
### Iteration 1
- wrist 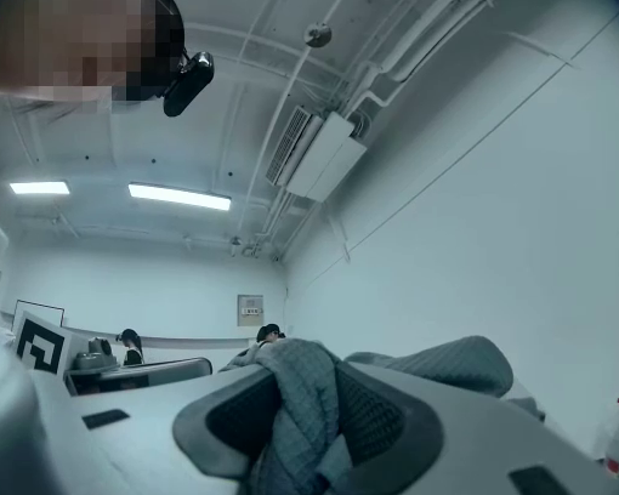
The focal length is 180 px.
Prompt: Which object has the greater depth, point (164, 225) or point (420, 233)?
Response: point (164, 225)

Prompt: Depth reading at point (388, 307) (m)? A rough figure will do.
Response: 1.5

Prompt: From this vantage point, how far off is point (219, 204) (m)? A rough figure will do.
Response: 2.1


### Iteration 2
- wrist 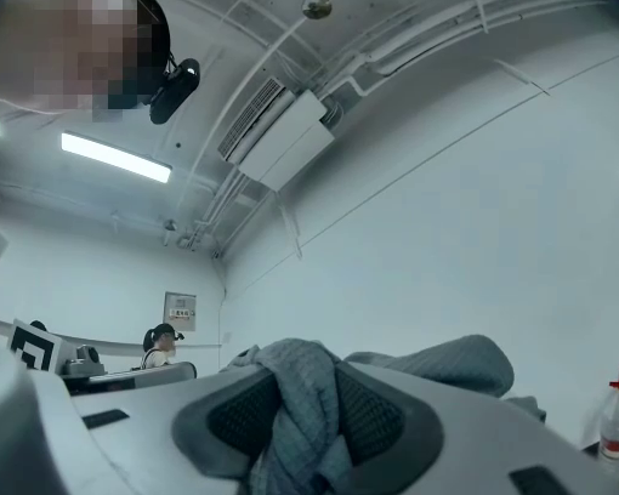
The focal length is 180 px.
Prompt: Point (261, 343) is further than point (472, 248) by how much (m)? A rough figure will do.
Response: 1.0

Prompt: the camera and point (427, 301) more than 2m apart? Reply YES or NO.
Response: NO

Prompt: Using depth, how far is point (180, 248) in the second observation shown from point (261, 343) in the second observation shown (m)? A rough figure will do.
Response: 2.1

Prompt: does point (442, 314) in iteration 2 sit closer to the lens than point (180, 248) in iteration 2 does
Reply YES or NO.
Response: YES

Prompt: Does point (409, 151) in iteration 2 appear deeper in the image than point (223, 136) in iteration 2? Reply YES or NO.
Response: NO

